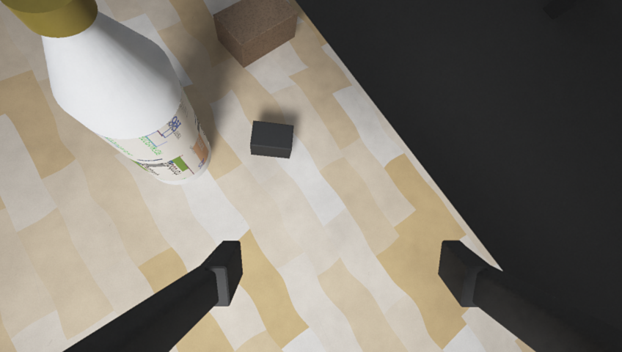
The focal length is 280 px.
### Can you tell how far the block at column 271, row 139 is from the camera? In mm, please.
Roughly 292 mm from the viewpoint.

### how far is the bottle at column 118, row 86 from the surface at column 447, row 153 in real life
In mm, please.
That's roughly 1121 mm.

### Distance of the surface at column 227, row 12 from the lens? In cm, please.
Looks like 31.5 cm.

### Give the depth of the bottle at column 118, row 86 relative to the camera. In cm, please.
Looks like 14.9 cm.

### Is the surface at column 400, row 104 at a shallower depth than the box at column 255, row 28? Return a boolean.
False

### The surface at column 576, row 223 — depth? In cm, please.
I'd estimate 108.2 cm.

